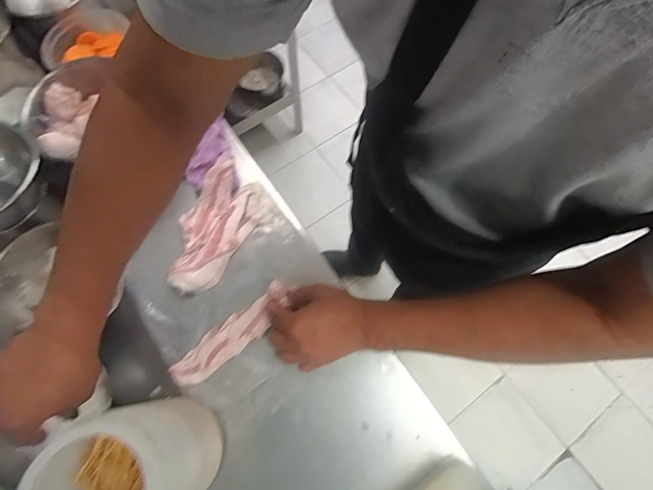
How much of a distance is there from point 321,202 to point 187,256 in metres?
0.971

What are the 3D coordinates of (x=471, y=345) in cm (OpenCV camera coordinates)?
(14.4, 10.0, 34.9)

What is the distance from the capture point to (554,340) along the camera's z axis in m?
0.306

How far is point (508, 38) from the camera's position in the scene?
0.587 ft

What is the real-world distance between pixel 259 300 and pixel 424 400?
0.879ft

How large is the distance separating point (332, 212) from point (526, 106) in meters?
1.256

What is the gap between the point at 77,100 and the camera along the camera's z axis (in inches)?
20.73

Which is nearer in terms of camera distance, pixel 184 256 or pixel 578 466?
pixel 184 256

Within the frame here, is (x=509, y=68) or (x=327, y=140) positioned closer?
(x=509, y=68)

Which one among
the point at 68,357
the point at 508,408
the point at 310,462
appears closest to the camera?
the point at 68,357

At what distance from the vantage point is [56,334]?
0.322m

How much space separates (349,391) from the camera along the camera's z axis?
1.594 feet

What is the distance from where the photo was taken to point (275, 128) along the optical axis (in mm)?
1544

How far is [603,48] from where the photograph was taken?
16.1cm

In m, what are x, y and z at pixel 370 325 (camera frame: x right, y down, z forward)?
(0.051, 0.092, 0.402)

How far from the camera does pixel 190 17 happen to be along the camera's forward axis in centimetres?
22.6

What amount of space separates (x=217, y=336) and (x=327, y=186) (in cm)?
107.4

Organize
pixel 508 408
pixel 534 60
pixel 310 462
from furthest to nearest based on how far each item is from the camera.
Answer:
1. pixel 508 408
2. pixel 310 462
3. pixel 534 60

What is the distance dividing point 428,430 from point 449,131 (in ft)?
1.273

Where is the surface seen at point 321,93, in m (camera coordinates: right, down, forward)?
(-0.022, -0.624, 1.441)

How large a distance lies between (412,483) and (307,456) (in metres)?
0.135

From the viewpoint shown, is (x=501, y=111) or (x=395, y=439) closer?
(x=501, y=111)

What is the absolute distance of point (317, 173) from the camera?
4.948 ft
